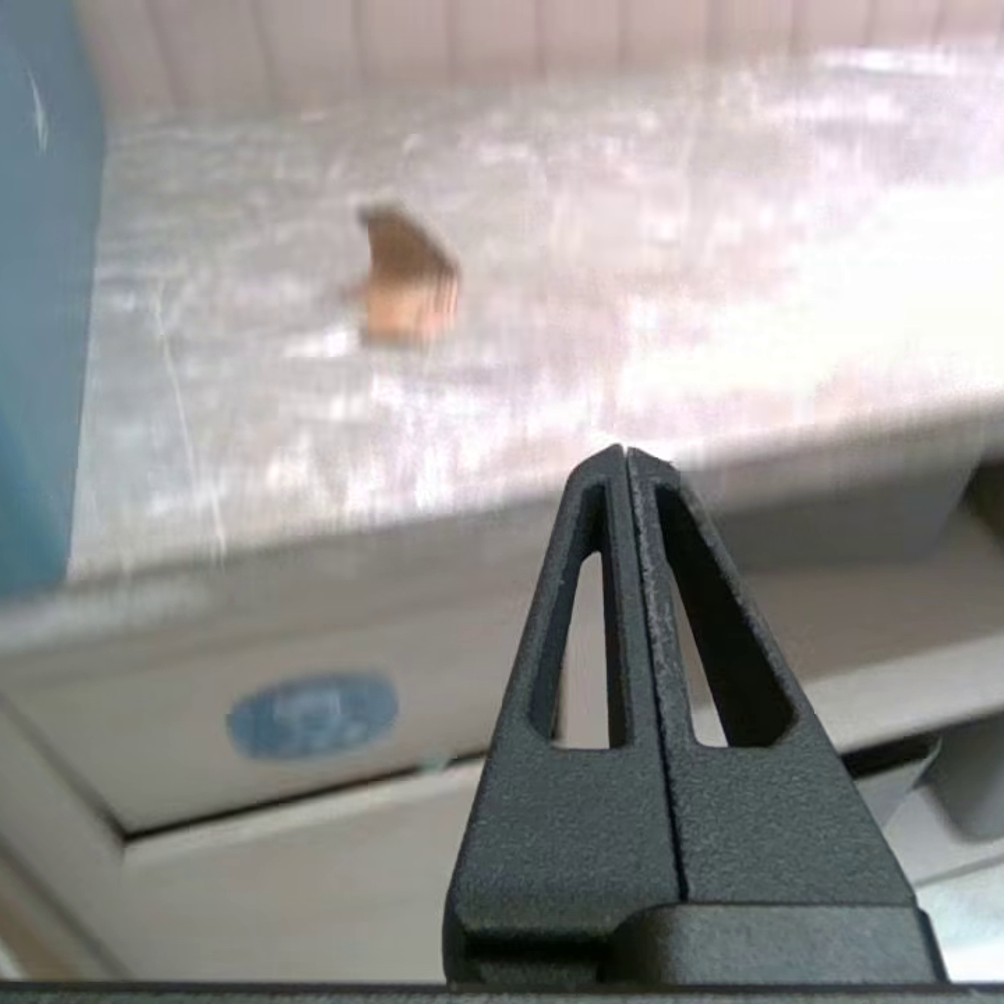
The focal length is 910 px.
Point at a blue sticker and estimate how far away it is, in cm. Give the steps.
Position in the image: (320, 716)
Edges: (228, 732), (396, 702)
Size in pixels = sqrt((396 - 228)^2 + (732 - 702)^2) = 171 px
True size ≈ 9.9 cm
Distance = focal length * true size / size in pixels = 910 * 9.9 / 171 = 52.7 cm
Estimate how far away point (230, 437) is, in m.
0.423
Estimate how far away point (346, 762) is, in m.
0.606
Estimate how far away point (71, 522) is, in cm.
38.3
